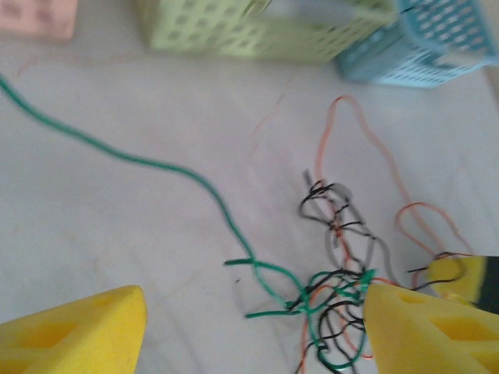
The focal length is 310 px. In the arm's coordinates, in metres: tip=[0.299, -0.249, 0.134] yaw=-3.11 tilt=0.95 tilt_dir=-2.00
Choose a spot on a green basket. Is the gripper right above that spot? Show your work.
Green basket: at (228, 27)
Where the gripper would land: (157, 303)
Offset right in the image ≈ 0.018 m
Offset up in the image ≈ 0.184 m
Image right, in the arm's axes = (cos(yaw), sin(yaw)) = (cos(-3.11), sin(-3.11)) = (-1.000, -0.032)
Image up, in the arm's axes = (-sin(yaw), cos(yaw)) = (0.032, -1.000)
Move = offset right × image right + offset up × image up = 0.018 × (-1.000, -0.032) + 0.184 × (0.032, -1.000) = (-0.012, -0.185) m
Target = tip + move = (0.299, -0.249) + (-0.012, -0.185) = (0.287, -0.434) m
Length of the move = √((-0.012)² + (-0.185)²) = 0.185 m
Lined up (within 0.02 m)? 0.185 ≥ 0.02, so no
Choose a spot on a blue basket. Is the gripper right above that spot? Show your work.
Blue basket: at (419, 61)
Where the gripper would land: (157, 303)
Offset right in the image ≈ 0.230 m
Offset up in the image ≈ 0.235 m
Image right, in the arm's axes = (cos(yaw), sin(yaw)) = (cos(-3.11), sin(-3.11)) = (-1.000, -0.032)
Image up, in the arm's axes = (-sin(yaw), cos(yaw)) = (0.032, -1.000)
Move = offset right × image right + offset up × image up = 0.230 × (-1.000, -0.032) + 0.235 × (0.032, -1.000) = (-0.222, -0.242) m
Target = tip + move = (0.299, -0.249) + (-0.222, -0.242) = (0.077, -0.491) m
Length of the move = √((-0.222)² + (-0.242)²) = 0.328 m
Lined up (within 0.02 m)? 0.328 ≥ 0.02, so no
